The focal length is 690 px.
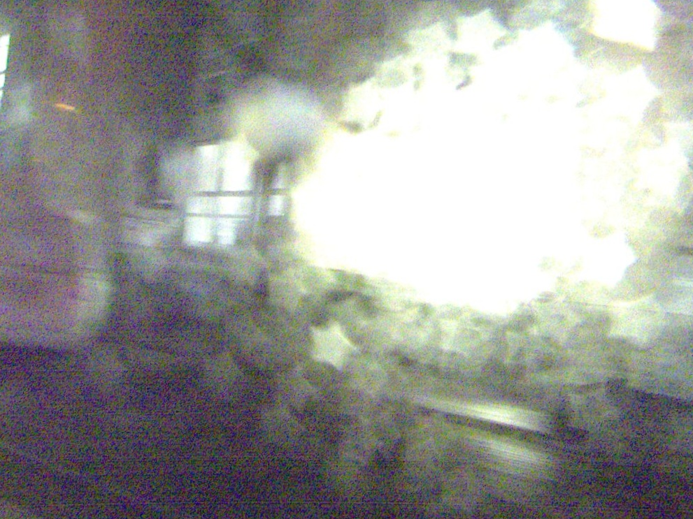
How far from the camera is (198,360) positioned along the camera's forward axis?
245 inches

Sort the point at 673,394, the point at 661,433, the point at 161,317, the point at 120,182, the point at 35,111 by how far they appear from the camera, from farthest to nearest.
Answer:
the point at 120,182 → the point at 35,111 → the point at 161,317 → the point at 673,394 → the point at 661,433

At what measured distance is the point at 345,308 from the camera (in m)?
11.6

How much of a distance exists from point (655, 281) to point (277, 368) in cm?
947

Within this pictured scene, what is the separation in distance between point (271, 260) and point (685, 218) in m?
9.29

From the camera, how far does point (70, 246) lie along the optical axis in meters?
6.88

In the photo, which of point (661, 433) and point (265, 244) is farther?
point (265, 244)

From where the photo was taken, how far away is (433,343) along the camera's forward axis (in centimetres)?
1093

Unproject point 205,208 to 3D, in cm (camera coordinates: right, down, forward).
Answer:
(-403, -140, 1931)

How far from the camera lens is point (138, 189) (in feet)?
65.7

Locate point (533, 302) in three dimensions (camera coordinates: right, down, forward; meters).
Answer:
(3.05, 0.70, 11.86)

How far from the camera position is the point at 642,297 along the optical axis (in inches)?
505

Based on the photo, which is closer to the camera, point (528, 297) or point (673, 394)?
point (673, 394)

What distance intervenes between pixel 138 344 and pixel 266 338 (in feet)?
11.7

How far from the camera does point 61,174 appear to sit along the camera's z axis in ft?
61.1

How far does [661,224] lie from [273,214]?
27.6 ft

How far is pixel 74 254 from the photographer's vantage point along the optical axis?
6.90m

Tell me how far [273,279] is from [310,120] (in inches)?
67.8

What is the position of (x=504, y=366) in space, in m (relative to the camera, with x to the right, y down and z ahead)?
(2.42, 1.60, 11.03)

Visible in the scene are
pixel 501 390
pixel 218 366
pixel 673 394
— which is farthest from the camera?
pixel 501 390

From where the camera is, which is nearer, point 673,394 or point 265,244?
point 673,394

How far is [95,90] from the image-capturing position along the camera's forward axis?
62.6ft

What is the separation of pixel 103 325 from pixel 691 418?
5.38 metres
